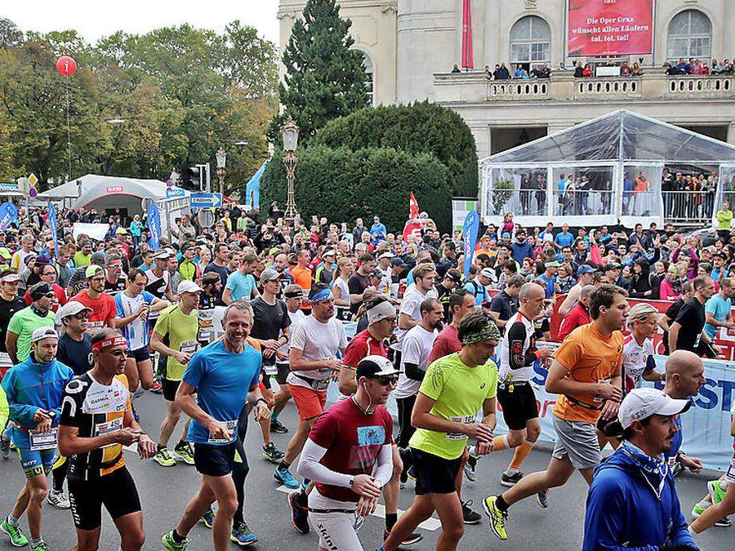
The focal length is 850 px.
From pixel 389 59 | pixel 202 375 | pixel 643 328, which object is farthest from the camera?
pixel 389 59

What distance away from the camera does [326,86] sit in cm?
3845

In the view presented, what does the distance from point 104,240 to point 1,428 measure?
1727 cm

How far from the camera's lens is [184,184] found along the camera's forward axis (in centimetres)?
2024

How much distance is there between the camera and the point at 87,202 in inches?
1612

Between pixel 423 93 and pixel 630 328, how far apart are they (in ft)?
117

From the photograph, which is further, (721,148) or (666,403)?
(721,148)

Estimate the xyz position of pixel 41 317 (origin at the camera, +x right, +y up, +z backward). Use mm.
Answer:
(-3190, -407, -8286)

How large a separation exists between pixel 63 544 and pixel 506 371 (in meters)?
3.82

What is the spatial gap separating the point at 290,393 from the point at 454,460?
3.28 m

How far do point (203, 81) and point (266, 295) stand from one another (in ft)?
190

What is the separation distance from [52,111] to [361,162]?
29991mm

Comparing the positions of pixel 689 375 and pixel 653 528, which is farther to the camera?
pixel 689 375

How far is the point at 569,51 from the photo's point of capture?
126 ft

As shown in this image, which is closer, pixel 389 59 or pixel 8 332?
pixel 8 332

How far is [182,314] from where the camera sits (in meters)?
8.76

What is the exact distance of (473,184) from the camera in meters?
32.0

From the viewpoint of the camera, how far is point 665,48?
39.2 meters

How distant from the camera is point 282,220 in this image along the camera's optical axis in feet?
82.0

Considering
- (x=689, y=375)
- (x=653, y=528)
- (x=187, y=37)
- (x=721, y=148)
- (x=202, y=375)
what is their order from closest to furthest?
1. (x=653, y=528)
2. (x=689, y=375)
3. (x=202, y=375)
4. (x=721, y=148)
5. (x=187, y=37)

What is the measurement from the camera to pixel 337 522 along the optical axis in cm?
484

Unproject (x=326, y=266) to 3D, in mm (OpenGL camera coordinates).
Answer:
(-686, 149, -14133)

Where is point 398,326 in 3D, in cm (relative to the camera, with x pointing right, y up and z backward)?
(32, -54, -898)
